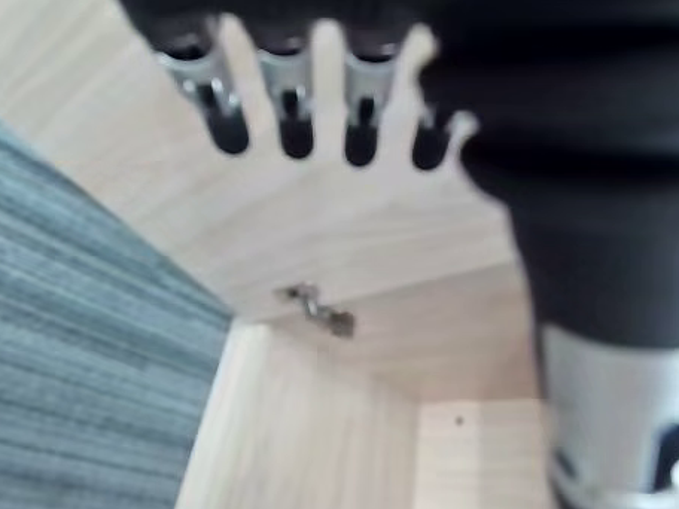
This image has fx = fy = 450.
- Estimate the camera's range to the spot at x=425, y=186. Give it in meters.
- about 0.309 m
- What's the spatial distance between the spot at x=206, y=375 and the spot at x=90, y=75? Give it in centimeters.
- about 35.7 cm
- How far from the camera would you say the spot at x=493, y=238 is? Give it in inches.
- about 12.8 in
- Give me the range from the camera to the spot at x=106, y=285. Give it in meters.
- about 0.494 m
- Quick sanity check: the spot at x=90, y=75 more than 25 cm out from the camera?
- yes
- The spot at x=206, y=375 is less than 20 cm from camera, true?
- no
